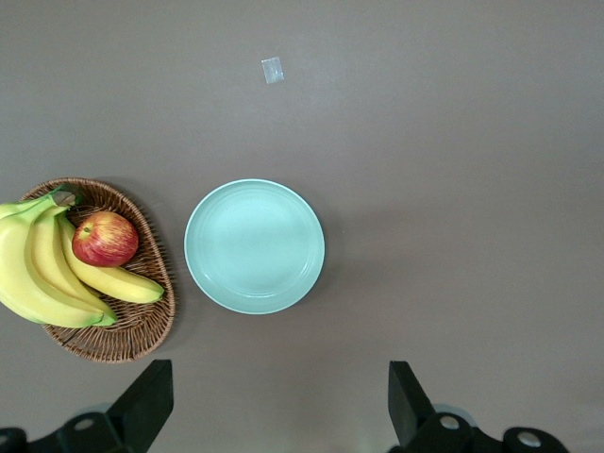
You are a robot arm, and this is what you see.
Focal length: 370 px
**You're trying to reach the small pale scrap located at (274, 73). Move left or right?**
The small pale scrap located at (274, 73)? left.

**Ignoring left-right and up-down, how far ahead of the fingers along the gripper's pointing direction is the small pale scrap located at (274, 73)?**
Looks like 0.347 meters.

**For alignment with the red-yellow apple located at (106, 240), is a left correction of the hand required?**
Yes.

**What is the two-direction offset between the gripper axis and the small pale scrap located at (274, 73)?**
Shift 0.032 meters left and 0.244 meters up.

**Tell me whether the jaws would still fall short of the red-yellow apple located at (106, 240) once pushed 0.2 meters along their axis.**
Yes.

